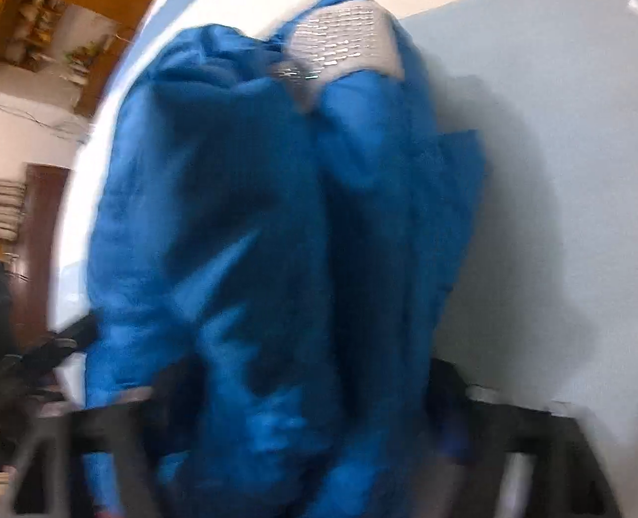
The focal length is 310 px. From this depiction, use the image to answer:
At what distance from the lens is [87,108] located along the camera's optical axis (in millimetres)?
1959

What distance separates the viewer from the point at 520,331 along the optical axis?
9.4 centimetres

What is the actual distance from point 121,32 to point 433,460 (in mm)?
2655

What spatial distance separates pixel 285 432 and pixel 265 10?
0.314 m

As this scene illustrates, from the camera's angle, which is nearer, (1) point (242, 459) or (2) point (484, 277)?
(1) point (242, 459)

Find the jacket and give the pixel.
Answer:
(270, 231)

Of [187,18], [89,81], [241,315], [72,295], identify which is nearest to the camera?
[241,315]

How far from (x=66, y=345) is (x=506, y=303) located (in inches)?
8.90

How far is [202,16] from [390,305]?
441 millimetres

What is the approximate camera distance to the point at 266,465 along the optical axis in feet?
0.227

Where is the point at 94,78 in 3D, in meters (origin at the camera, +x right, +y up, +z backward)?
(-1.862, 1.528, -1.709)

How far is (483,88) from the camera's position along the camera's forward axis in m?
0.110

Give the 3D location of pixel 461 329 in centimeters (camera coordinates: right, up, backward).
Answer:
(5.5, -2.7, -10.7)

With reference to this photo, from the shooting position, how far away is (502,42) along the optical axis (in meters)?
0.103

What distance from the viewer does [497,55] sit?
0.106m

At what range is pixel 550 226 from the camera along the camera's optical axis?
0.302 ft

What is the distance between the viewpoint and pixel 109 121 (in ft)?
1.505

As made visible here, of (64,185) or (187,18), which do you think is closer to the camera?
(187,18)
